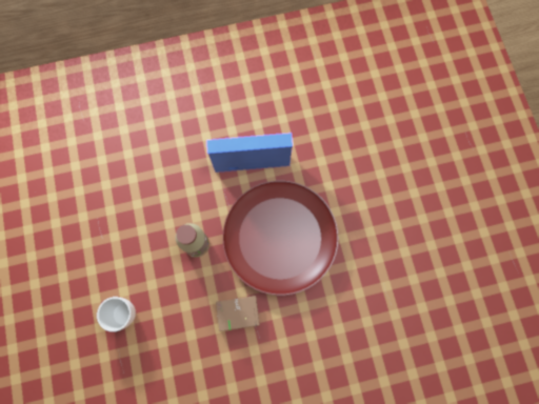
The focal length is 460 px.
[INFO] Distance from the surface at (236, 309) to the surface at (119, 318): 7.9 in
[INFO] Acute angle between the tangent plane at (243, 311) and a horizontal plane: 0 deg
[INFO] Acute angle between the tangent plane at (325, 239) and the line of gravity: 64 deg
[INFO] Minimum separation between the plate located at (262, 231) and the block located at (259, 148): 1.3 in
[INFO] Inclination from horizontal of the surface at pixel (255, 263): 2 deg
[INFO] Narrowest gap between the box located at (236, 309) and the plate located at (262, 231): 0.4 in
